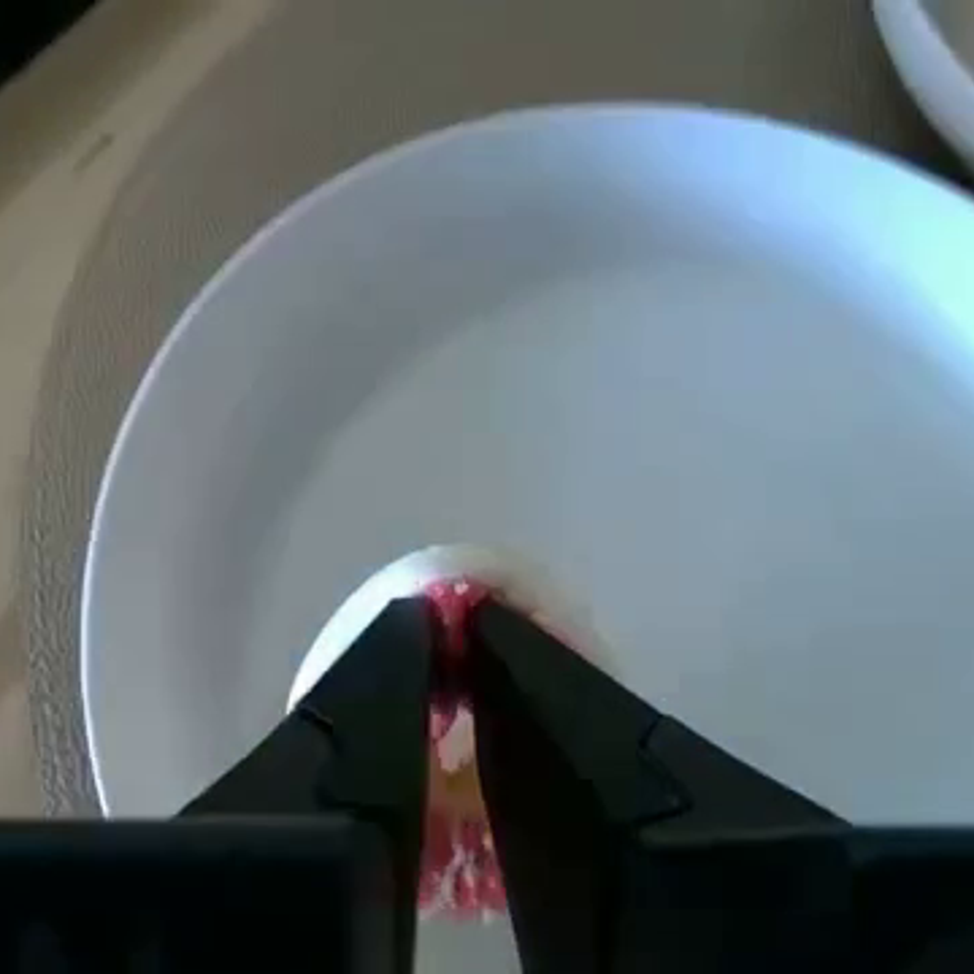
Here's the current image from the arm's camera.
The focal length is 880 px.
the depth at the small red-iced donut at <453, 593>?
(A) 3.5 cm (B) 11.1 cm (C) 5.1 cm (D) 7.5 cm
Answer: B
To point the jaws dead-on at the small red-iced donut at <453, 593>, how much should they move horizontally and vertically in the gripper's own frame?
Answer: 0.1 cm left / 0.6 cm up.
